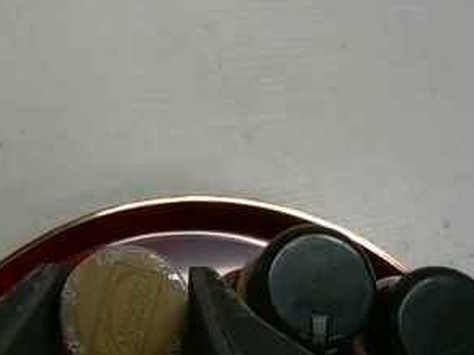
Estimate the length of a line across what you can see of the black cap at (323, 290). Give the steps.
Actual size ≈ 4.0 cm
Edges: (262, 251), (367, 318)
Apparent size = sqrt((367 - 262)^2 + (318 - 251)^2) = 125 px
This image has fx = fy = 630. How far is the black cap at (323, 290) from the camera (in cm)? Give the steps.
Depth = focal length * actual size / apparent size = 630 * 4.0 / 125 = 20.2 cm
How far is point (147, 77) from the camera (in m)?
0.332
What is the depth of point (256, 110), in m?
0.333
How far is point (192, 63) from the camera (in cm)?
33.6
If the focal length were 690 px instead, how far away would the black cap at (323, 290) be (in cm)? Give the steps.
Depth = focal length * actual size / apparent size = 690 * 4.0 / 125 = 22.1 cm
